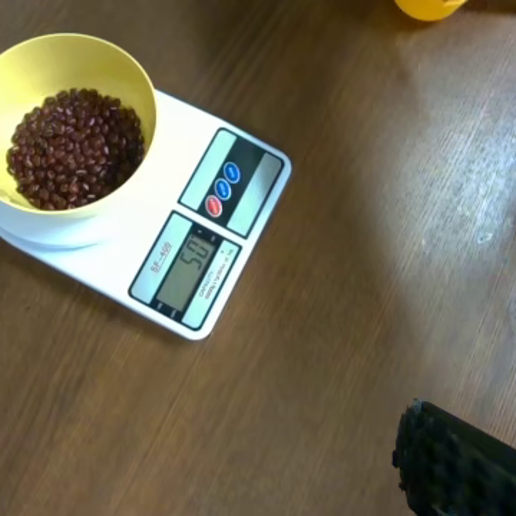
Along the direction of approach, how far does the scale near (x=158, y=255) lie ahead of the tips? That'd be 21.9cm.
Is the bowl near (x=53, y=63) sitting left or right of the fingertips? Left!
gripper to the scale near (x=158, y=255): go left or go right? left
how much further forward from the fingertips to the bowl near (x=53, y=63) 26.1cm more.
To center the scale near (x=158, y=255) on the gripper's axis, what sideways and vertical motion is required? Shift 2.2cm left and 6.7cm down.
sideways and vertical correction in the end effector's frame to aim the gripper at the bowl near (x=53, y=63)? Shift 9.0cm left and 5.3cm up.
